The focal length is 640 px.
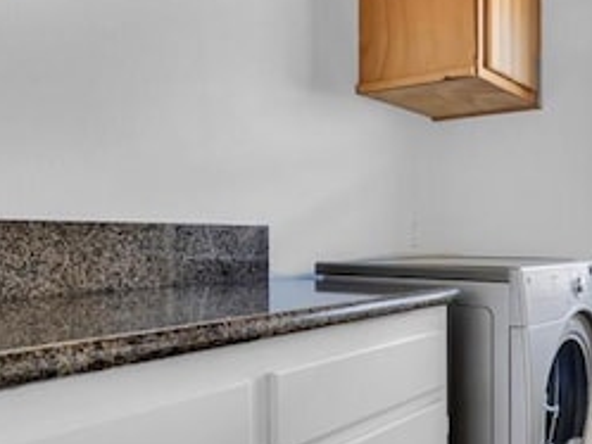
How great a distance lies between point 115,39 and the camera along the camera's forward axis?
1.67m

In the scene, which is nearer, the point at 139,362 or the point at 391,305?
the point at 139,362

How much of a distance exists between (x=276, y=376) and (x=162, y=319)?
204mm

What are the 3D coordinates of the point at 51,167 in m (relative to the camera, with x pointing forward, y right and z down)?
(1.55, -0.50, -0.11)

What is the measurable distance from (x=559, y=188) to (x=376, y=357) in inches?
51.5

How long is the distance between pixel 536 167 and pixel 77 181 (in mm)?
1556

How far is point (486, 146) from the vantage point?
8.00 ft

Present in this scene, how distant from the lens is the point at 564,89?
2234mm

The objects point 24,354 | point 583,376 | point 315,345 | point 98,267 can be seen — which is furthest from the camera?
point 583,376

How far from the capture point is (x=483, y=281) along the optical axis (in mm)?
1542

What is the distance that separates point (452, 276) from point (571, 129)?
3.27ft

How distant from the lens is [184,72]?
5.92 feet

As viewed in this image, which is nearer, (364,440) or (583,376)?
(364,440)

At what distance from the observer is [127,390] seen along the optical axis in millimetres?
942

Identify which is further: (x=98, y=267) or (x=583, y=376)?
(x=583, y=376)

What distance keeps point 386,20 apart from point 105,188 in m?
1.03

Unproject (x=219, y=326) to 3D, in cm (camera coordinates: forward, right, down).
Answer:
(102, -10, 16)

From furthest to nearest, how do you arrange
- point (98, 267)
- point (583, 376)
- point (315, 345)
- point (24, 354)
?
1. point (583, 376)
2. point (98, 267)
3. point (315, 345)
4. point (24, 354)

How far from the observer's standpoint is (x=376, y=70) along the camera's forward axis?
2.12 metres

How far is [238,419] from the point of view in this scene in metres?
1.05

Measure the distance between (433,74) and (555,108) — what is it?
0.60 meters

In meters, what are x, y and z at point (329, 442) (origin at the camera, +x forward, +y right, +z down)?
(1.19, 0.07, 0.41)

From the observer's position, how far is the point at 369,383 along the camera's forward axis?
4.18 ft
